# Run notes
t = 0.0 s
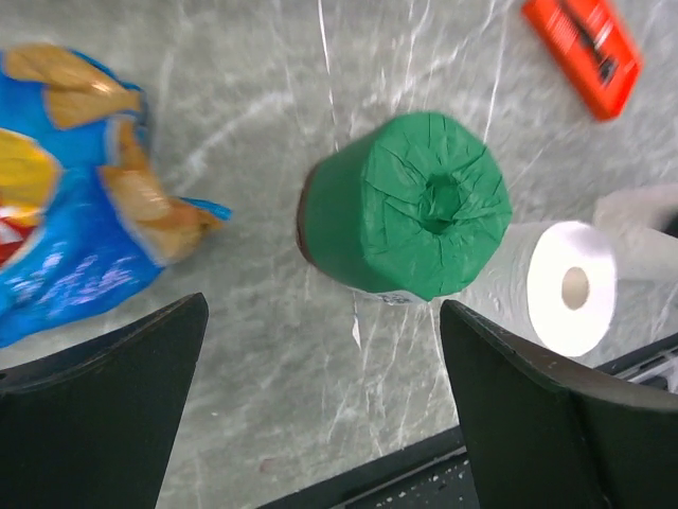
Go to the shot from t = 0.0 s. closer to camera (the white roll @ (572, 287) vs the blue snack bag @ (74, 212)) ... The blue snack bag.
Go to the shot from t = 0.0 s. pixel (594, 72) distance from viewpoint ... 48 cm.
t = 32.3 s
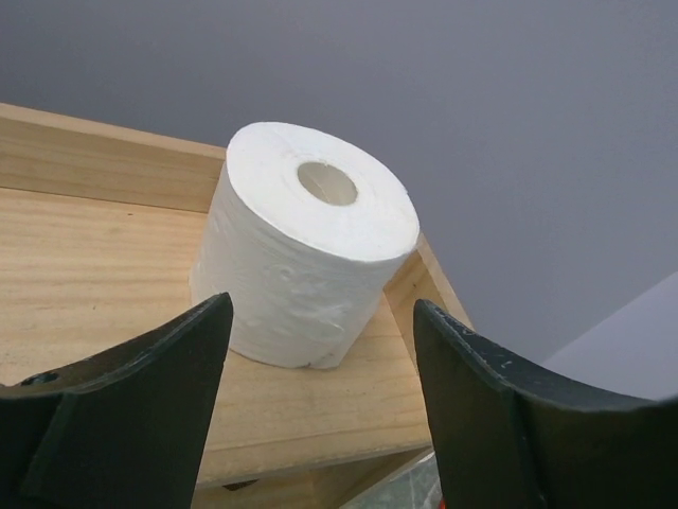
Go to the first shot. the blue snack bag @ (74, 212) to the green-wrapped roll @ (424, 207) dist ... 18 cm.
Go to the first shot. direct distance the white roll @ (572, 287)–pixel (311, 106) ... 25 cm.
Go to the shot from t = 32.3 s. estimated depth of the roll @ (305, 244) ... 19 cm.
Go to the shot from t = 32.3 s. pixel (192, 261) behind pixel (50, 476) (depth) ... 21 cm.
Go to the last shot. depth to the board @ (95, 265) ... 25 cm.
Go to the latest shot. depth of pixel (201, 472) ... 20 cm.
